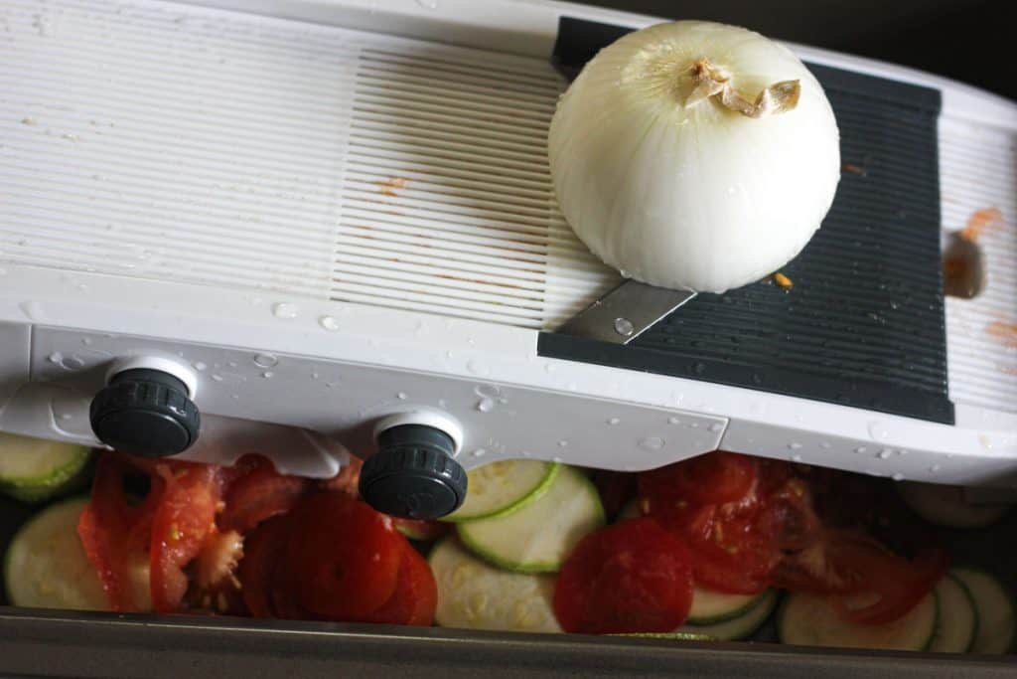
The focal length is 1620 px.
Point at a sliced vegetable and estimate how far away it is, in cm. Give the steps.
Location: (846, 633)
Opposite edges: (777, 621), (934, 631)
Apparent span = sqrt((934 - 777)^2 + (631 - 621)^2) = 157 px
True span: about 5.5 cm
Distance from the camera = focal length * true span / apparent span = 1620 * 5.5 / 157 = 56.8 cm
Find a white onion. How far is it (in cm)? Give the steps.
Location: (694, 156)
Opposite edges: (548, 147), (839, 164)
Apparent span = sqrt((839 - 548)^2 + (164 - 147)^2) = 291 px
True span: about 8.3 cm
Distance from the camera = focal length * true span / apparent span = 1620 * 8.3 / 291 = 46.2 cm
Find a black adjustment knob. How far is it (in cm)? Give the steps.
Location: (145, 414)
Opposite edges: (91, 405), (201, 423)
Apparent span = sqrt((201 - 91)^2 + (423 - 405)^2) = 111 px
True span: about 3.2 cm
Distance from the camera = focal length * true span / apparent span = 1620 * 3.2 / 111 = 46.7 cm
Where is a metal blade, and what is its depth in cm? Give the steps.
Location: (626, 312)
Opposite edges: (557, 331), (693, 292)
Apparent span = sqrt((693 - 557)^2 + (331 - 292)^2) = 141 px
True span: about 4.2 cm
Distance from the camera = focal length * true span / apparent span = 1620 * 4.2 / 141 = 48.3 cm
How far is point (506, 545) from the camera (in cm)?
55.8
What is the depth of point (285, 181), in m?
0.488
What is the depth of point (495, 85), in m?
0.515
